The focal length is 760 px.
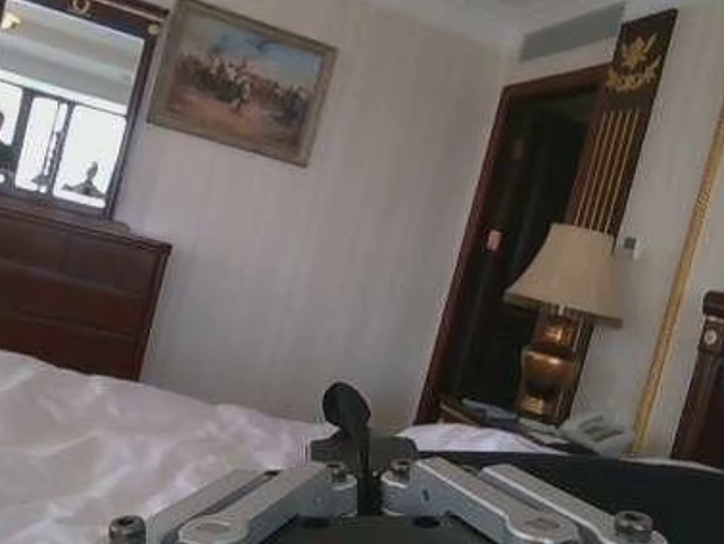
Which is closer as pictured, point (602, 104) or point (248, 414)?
point (248, 414)

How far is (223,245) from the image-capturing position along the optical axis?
3.681 meters

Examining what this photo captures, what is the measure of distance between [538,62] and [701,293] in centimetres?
170.6

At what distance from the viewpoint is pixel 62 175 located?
333.2cm

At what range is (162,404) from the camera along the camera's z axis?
1.561m

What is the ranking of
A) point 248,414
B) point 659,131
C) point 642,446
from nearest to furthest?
point 248,414 → point 642,446 → point 659,131

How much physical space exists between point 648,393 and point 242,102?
2.198 meters

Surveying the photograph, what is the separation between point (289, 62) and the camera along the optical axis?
12.094ft

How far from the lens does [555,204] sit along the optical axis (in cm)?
403.3

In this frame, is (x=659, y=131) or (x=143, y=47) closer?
(x=659, y=131)

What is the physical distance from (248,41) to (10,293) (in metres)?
1.613

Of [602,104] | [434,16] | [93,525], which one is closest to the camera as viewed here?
[93,525]

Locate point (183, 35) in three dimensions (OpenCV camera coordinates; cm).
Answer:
(-83.0, -109.7, 348.1)

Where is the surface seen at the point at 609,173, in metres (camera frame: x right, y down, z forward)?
(0.999, -0.397, 3.139)

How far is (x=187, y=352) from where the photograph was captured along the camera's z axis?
367.0 centimetres

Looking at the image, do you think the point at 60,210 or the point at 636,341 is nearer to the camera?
the point at 636,341

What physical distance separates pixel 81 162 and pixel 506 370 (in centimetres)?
237.2

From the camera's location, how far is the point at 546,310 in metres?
2.901

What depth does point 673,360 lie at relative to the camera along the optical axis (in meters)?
2.641

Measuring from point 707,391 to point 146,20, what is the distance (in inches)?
106.91

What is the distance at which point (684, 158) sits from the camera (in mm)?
2820

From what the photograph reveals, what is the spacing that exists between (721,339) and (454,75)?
2127 millimetres

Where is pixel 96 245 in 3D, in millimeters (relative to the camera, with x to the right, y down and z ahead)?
(-1066, -108, 2993)
